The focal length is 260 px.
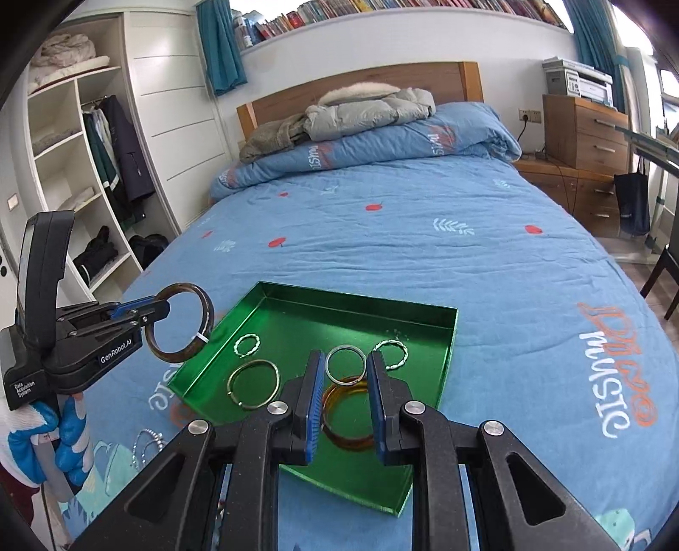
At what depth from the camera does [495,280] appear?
345mm

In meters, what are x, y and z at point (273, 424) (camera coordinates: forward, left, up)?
(0.070, 0.022, -0.041)

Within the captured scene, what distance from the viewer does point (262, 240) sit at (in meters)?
0.615

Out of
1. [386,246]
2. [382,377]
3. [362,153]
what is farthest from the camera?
[362,153]

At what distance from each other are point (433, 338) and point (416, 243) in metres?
0.233

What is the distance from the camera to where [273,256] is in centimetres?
53.4

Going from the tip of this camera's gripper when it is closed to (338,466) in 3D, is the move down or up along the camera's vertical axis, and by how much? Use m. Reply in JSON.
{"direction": "down", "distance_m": 0.122}

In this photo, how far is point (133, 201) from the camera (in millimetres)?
1022

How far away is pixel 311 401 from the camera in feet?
0.275

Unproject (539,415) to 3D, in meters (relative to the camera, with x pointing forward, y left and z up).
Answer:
(0.179, -0.187, -0.122)

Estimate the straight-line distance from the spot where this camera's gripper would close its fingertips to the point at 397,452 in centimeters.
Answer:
6.7

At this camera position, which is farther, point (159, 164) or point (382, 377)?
point (159, 164)

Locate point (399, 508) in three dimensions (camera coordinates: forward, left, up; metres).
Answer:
(0.136, -0.039, -0.158)

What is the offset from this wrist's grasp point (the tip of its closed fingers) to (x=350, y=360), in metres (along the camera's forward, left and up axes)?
(0.164, -0.004, -0.046)

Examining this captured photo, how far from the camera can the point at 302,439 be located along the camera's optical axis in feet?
0.227

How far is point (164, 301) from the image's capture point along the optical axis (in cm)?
20.2

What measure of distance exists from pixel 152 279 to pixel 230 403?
626 mm

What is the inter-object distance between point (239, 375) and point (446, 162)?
3.332 feet

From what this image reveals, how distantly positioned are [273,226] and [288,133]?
0.695 m

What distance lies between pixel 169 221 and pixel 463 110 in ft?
5.609

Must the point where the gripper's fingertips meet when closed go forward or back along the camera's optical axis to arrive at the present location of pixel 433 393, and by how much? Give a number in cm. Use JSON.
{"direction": "forward", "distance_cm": 10.6}

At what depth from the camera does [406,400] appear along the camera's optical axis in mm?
83

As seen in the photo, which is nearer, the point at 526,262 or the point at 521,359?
the point at 521,359

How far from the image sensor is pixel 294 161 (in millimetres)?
1102

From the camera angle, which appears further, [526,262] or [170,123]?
[170,123]

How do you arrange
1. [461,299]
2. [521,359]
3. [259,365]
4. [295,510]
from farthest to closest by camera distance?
[461,299] > [259,365] > [521,359] > [295,510]
